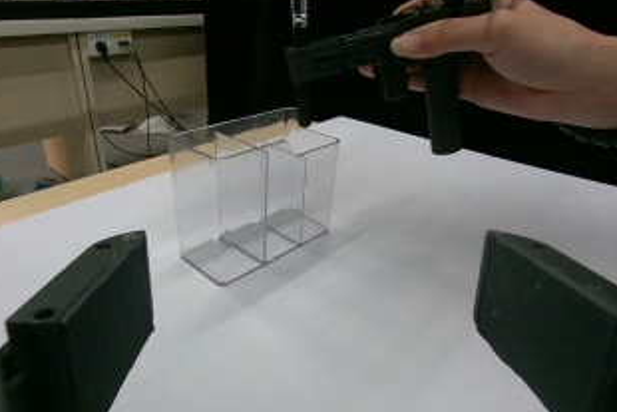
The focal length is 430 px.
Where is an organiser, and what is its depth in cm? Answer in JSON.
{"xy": [257, 190], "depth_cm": 30.5}
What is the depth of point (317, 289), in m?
0.326
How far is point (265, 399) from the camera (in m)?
0.239
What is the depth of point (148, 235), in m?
0.384
